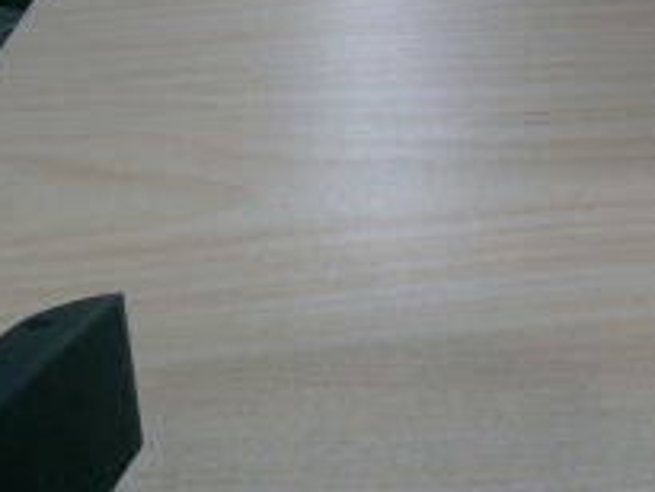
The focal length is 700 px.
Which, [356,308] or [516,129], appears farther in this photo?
[516,129]

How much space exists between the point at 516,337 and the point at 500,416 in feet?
0.082

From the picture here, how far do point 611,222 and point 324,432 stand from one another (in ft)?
0.361

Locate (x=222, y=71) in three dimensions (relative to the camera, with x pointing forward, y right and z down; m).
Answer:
(0.275, -0.040, -0.067)

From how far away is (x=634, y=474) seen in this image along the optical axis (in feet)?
0.476

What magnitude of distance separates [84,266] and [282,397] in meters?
0.074

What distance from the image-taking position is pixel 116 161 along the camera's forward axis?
0.236m

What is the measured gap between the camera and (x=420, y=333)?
0.177 meters

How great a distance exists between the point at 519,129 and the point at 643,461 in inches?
5.12

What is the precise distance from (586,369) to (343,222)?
0.271 feet

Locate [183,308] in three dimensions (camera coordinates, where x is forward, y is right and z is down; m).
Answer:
(0.189, -0.037, 0.017)

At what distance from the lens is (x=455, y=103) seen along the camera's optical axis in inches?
10.04

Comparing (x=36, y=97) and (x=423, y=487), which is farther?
(x=36, y=97)

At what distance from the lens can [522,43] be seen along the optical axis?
0.958 ft

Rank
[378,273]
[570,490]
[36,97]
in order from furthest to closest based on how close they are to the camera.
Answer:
[36,97], [378,273], [570,490]

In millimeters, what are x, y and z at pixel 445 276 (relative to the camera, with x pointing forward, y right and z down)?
(192, 33, 9)

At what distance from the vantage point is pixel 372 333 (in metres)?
0.178

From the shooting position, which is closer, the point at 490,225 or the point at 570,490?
the point at 570,490

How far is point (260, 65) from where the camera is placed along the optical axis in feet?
0.914

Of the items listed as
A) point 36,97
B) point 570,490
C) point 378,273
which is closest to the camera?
point 570,490

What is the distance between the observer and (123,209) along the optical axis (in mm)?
219

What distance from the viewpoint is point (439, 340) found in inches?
6.92

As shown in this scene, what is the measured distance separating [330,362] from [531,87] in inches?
5.88
